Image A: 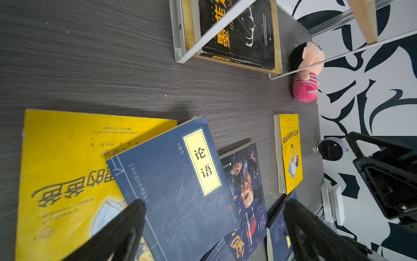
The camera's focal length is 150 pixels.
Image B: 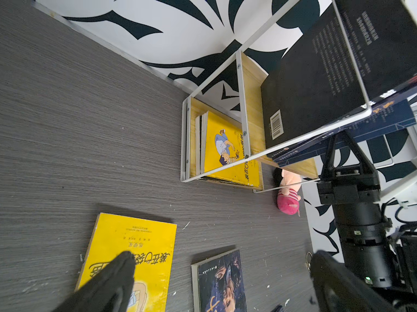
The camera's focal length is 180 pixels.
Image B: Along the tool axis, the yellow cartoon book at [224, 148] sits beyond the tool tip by 36.5 cm.
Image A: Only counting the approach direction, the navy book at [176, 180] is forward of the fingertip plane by 8.5 cm.
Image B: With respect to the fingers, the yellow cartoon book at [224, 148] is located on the right.
